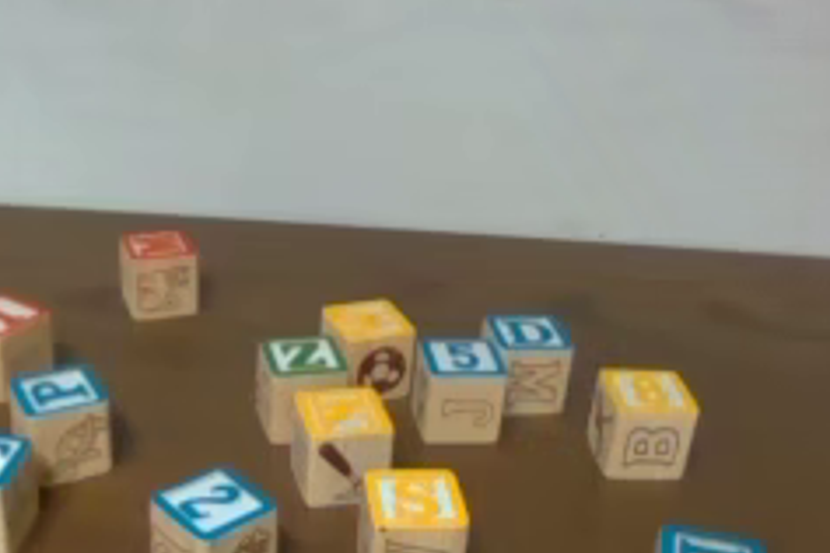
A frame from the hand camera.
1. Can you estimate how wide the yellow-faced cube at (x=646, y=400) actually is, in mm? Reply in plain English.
The yellow-faced cube at (x=646, y=400) measures 37 mm across.
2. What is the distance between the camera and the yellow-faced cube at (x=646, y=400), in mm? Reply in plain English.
Along the camera's viewing axis, the yellow-faced cube at (x=646, y=400) is 408 mm out.
